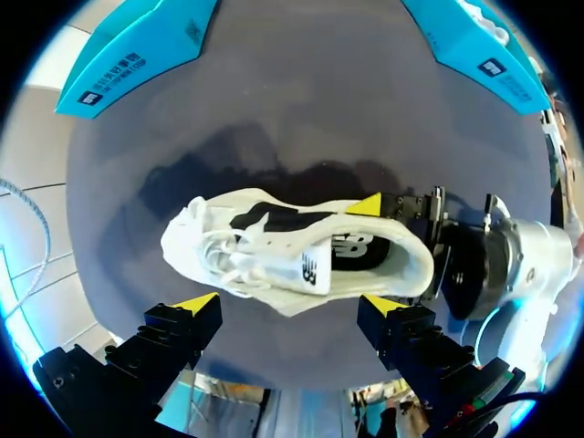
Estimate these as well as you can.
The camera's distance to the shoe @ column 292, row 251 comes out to 12.9 centimeters.
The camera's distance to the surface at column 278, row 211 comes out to 18.0 centimeters.
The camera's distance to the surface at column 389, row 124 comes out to 20.4 centimeters.
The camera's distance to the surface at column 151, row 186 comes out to 24.5 centimeters.
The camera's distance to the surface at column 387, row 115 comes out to 20.2 centimeters.
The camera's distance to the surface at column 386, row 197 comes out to 16.0 centimeters.
